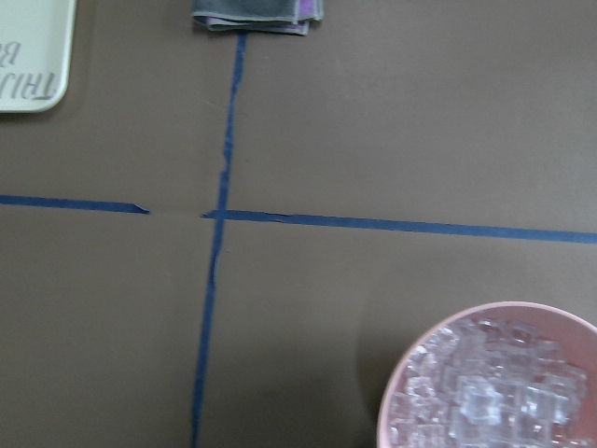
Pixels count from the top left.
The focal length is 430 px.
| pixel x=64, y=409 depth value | 0.419 m |
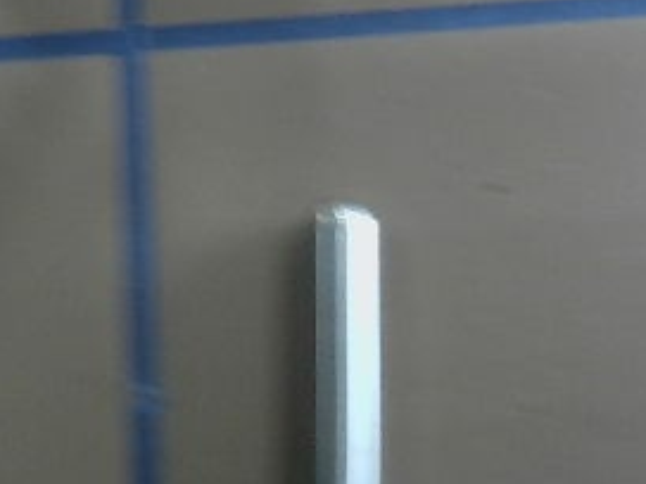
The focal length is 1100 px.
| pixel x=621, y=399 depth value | 0.411 m |
